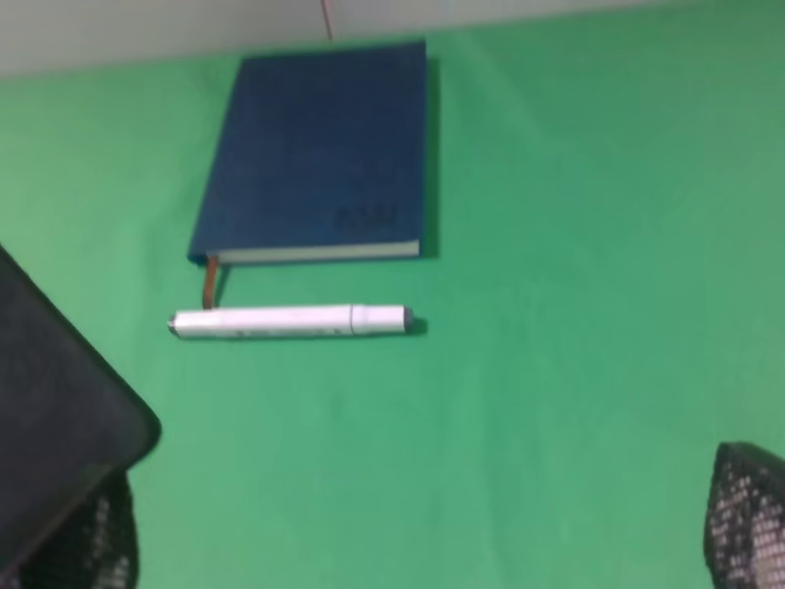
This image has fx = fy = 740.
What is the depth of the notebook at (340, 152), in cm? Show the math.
True size ≈ 15.5 cm
Edge pixels: (217, 152), (423, 152)
Size in the image = 423 - 217 = 206 px
Distance from the camera = focal length * true size / size in the image = 740 * 15.5 / 206 = 55.7 cm
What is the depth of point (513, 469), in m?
0.390
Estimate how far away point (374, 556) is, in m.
0.372
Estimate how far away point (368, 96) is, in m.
0.570
